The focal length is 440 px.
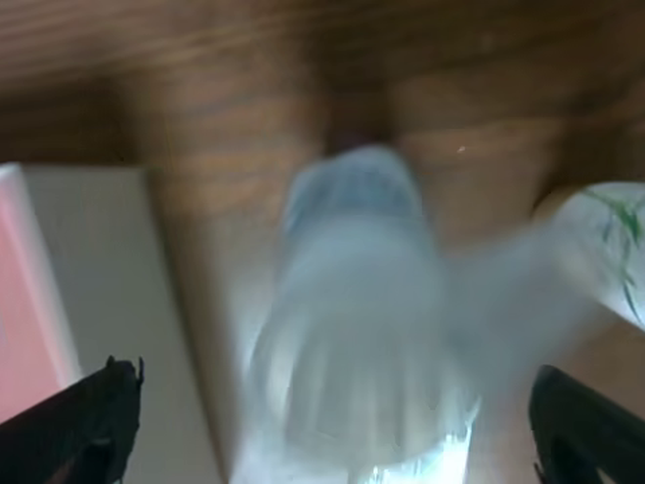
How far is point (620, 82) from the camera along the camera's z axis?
20.7cm

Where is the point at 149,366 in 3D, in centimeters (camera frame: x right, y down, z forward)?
(-7.6, 5.5, 19.3)

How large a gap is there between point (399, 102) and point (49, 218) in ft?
0.524

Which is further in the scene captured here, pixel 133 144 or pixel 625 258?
pixel 133 144

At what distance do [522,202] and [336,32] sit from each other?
12.6cm

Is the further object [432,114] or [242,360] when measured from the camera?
[242,360]

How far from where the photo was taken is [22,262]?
0.236 metres

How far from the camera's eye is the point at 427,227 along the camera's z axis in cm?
22.5

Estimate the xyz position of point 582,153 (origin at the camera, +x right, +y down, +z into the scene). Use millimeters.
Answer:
(130, -44, 213)

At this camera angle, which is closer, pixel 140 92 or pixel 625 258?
pixel 625 258

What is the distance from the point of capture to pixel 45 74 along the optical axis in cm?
22.7

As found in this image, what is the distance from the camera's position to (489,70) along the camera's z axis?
8.29 inches

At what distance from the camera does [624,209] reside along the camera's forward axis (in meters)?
0.148

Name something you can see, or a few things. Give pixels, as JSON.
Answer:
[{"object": "small clear bottle", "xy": [356, 281]}]

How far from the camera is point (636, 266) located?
134 mm

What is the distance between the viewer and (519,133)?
214mm

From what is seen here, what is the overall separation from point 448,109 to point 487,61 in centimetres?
2.9

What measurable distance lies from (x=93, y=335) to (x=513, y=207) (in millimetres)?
197
